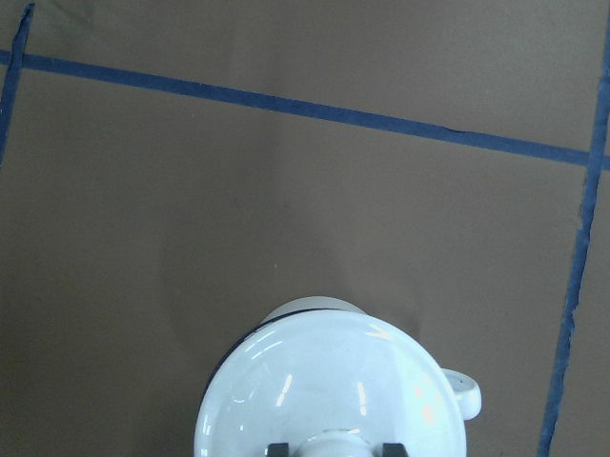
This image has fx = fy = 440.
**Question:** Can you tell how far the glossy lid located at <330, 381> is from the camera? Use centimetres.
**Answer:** 16.7

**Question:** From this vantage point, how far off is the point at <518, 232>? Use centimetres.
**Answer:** 29.5

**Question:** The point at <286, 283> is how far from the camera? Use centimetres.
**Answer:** 29.5

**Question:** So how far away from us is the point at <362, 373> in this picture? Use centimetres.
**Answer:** 16.8

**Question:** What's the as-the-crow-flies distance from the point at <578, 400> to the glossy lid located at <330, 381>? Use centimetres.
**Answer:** 22.0

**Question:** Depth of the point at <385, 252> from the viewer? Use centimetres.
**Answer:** 29.5

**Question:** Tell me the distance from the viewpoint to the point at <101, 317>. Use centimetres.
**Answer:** 29.6

